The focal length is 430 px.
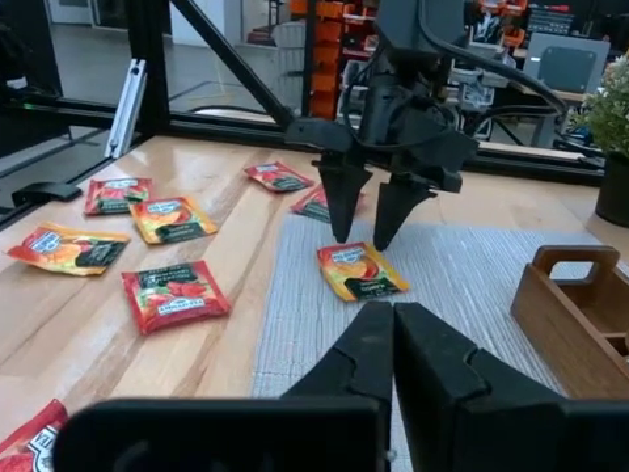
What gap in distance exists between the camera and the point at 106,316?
31.5 centimetres

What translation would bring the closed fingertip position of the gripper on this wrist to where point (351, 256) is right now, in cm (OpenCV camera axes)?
(1.6, 0.0, 28.6)

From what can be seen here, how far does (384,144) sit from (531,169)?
0.376 m

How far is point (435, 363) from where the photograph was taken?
0.223ft

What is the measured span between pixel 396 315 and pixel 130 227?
389 mm

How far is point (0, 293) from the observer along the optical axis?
0.332m

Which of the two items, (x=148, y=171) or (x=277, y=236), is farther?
(x=148, y=171)

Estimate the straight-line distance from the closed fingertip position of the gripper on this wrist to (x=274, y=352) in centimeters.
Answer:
19.9

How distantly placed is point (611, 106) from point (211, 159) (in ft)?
1.632

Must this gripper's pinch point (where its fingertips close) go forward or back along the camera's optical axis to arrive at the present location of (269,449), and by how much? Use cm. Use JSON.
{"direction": "back", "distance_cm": 7.2}

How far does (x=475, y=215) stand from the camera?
50.0 centimetres

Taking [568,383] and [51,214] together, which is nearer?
[568,383]

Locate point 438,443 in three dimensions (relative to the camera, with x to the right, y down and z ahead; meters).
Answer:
(0.020, 0.034, 0.067)

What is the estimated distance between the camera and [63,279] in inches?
13.77

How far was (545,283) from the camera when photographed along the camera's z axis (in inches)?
11.72

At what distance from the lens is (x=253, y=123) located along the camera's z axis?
676 millimetres

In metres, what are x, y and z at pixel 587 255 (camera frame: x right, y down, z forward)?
(0.217, 0.015, 0.318)

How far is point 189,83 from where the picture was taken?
12.126 feet

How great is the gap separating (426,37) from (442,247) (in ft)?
0.681

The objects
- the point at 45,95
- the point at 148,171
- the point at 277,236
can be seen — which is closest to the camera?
the point at 277,236

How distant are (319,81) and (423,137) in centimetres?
215.6

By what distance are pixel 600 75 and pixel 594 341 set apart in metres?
2.135

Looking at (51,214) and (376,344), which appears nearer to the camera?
(376,344)

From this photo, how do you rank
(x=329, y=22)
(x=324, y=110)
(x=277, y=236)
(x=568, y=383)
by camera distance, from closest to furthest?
(x=568, y=383) < (x=277, y=236) < (x=329, y=22) < (x=324, y=110)

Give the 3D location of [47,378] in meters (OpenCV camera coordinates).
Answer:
(-0.159, 0.085, 0.266)

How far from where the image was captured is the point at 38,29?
2559 mm

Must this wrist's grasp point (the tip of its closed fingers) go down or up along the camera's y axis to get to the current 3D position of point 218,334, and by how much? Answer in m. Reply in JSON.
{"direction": "down", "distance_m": 0.051}
